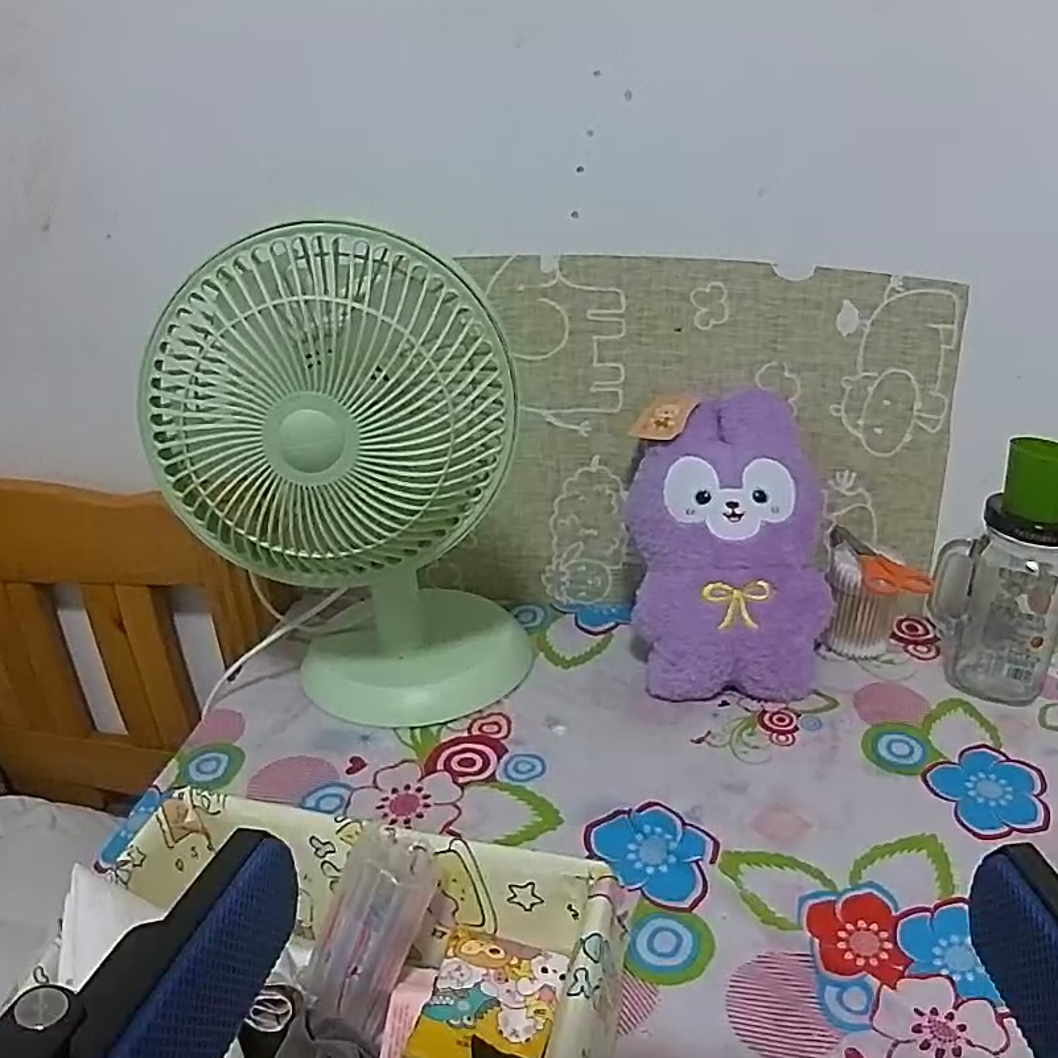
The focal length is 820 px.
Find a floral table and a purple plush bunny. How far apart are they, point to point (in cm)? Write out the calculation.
Floral table: pixel (885, 872), depth ≈ 38.1 cm
Purple plush bunny: pixel (727, 562), depth ≈ 50.4 cm
Offset across the image ≈ 17.5 cm
Depth offset = 50.4 - 38.1 = 12.3 cm
Total distance = sqrt(offset across the image^2 + depth offset^2) = sqrt(17.5^2 + 12.3^2) = 21.4 cm
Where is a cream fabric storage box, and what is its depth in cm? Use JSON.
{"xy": [383, 1044], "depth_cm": 24.8}
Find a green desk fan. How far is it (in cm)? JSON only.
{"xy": [344, 462], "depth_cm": 37.8}
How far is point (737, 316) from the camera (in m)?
0.544
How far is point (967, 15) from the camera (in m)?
0.429
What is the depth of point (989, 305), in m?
0.525
